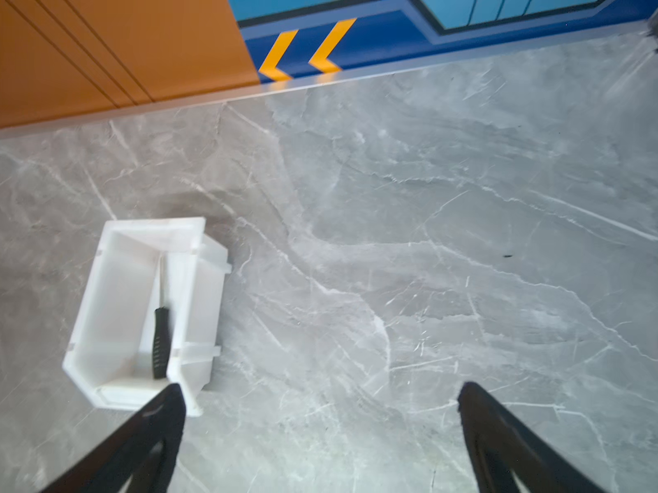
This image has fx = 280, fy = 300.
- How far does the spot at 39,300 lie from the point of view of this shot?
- 38.9 cm
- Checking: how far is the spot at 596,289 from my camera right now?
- 28.4 cm
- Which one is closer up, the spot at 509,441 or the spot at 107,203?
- The spot at 509,441
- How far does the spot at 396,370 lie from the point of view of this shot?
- 29.1 cm
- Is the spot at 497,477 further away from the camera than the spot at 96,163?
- No
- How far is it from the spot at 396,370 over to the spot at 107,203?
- 47.4 cm
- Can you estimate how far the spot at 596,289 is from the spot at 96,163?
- 70.5 cm
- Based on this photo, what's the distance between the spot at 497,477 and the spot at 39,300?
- 55.7 cm
